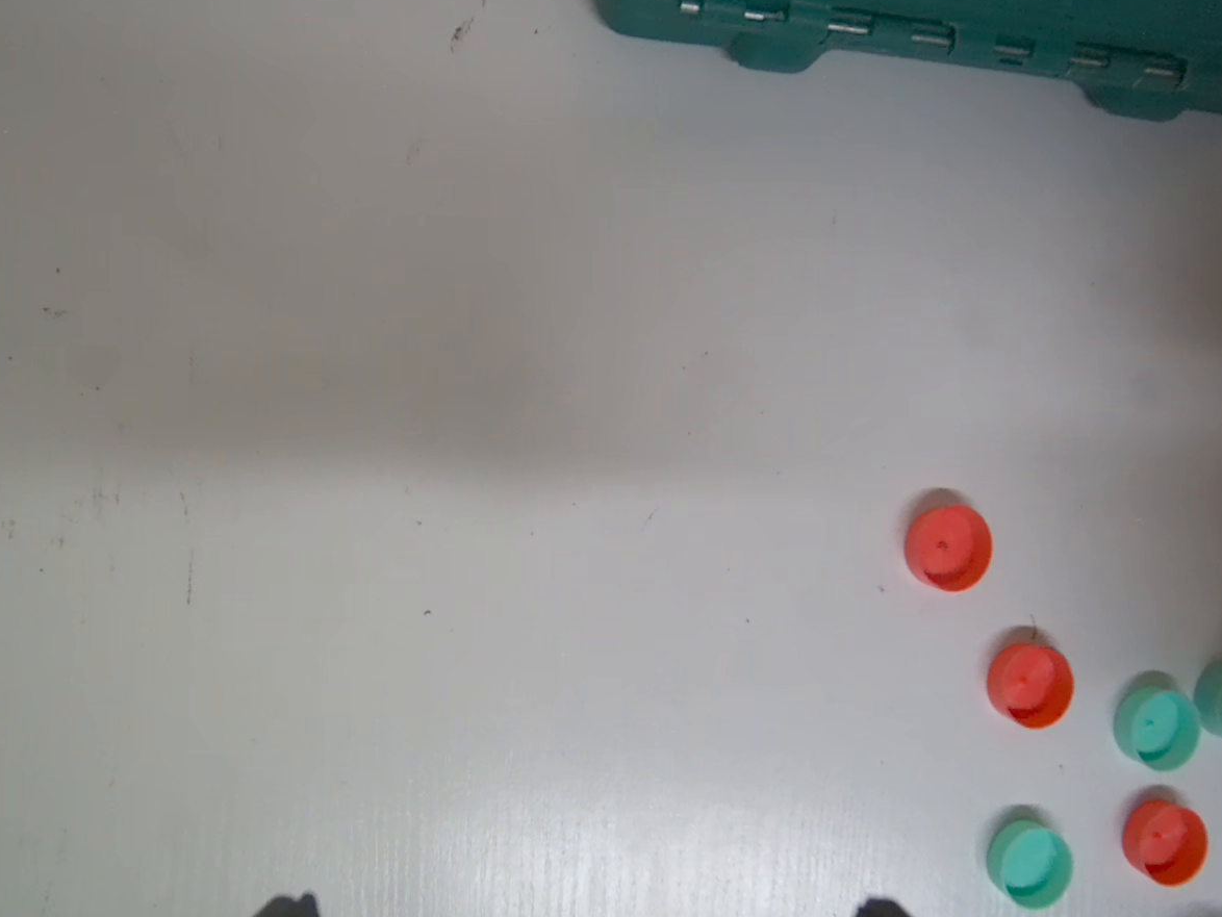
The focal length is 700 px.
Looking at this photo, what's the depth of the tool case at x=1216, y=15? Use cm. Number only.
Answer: 18.9
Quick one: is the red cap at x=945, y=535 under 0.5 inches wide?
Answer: no
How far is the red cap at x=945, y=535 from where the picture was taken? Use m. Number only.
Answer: 0.231
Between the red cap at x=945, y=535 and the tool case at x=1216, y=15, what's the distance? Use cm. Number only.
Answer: 14.8
